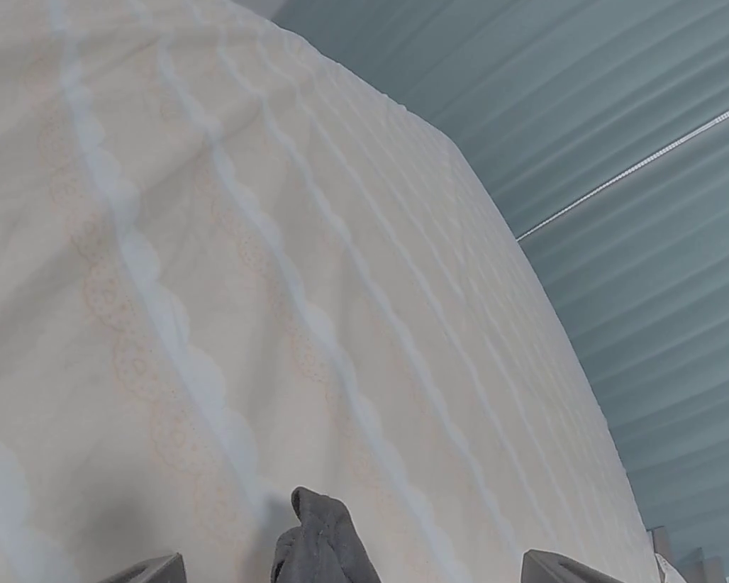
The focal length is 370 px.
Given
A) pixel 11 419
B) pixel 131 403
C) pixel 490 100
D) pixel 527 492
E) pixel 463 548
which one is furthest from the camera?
pixel 490 100

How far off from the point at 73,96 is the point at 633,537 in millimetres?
1120

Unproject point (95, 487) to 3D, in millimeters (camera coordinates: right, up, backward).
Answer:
(-79, -53, -81)

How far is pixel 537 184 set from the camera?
1.247m

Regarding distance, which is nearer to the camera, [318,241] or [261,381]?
[261,381]

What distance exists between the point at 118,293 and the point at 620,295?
4.598ft

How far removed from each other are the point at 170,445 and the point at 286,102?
319 millimetres

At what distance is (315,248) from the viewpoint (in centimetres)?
23.1

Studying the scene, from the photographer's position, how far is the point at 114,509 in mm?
81

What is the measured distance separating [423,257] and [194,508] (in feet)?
0.993

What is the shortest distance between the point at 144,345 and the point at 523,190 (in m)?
1.377

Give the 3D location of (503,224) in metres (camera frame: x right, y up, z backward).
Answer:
(0.373, 0.190, -0.982)

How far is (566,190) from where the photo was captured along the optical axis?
1.199 meters

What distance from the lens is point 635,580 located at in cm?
49.3

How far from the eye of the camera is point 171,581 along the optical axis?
0.068 m

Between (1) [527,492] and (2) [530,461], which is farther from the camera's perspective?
(2) [530,461]

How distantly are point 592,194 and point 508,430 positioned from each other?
45.16 inches

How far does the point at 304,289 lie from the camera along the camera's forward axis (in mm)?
201

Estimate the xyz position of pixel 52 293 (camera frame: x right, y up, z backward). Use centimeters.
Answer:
(-10.5, 0.5, -10.2)

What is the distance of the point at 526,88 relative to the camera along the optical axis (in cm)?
122.1

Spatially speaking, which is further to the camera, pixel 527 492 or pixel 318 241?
pixel 527 492

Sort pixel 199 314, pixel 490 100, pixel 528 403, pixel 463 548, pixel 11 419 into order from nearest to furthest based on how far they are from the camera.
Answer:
pixel 11 419, pixel 199 314, pixel 463 548, pixel 528 403, pixel 490 100

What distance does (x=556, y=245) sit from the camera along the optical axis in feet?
4.056
